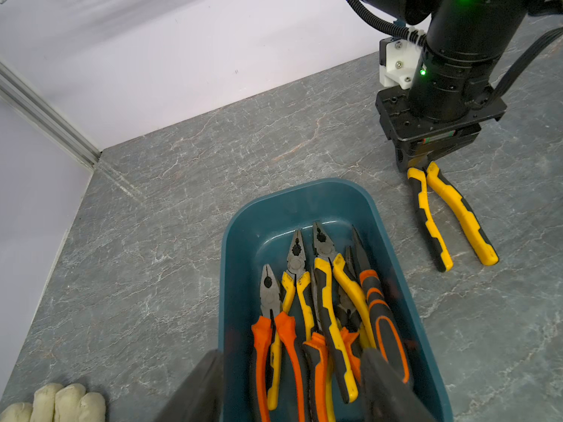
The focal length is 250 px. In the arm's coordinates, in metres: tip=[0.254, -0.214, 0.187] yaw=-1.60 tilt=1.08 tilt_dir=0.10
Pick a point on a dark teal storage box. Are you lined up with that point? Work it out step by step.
Dark teal storage box: at (333, 201)
Spot straight below the gripper: (326, 384)
Offset right in the picture ≈ 0.026 m
Offset up in the picture ≈ 0.177 m
Picture right, in the arm's axes = (cos(yaw), sin(yaw)) = (cos(-1.60), sin(-1.60)) = (-0.029, -1.000)
Picture up, in the arm's axes = (-sin(yaw), cos(yaw)) = (1.000, -0.029)
Move = offset right × picture right + offset up × picture up = 0.026 × (-0.029, -1.000) + 0.177 × (1.000, -0.029) = (0.176, -0.031) m
Target = tip + move = (0.254, -0.214) + (0.176, -0.031) = (0.430, -0.245) m
Distance to move = √(0.176² + (-0.031)²) = 0.179 m
Lined up (within 0.02 m)? 0.179 ≥ 0.02, so no
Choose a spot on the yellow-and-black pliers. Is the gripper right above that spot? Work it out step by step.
Yellow-and-black pliers: at (463, 212)
Spot straight below the gripper: (326, 384)
Offset right in the picture ≈ 0.160 m
Offset up in the picture ≈ 0.147 m
Picture right, in the arm's axes = (cos(yaw), sin(yaw)) = (cos(-1.60), sin(-1.60)) = (-0.029, -1.000)
Picture up, in the arm's axes = (-sin(yaw), cos(yaw)) = (1.000, -0.029)
Move = offset right × picture right + offset up × picture up = 0.160 × (-0.029, -1.000) + 0.147 × (1.000, -0.029) = (0.142, -0.164) m
Target = tip + move = (0.254, -0.214) + (0.142, -0.164) = (0.396, -0.378) m
Distance to move = √(0.142² + (-0.164)²) = 0.217 m
Lined up (within 0.02 m)? 0.217 ≥ 0.02, so no
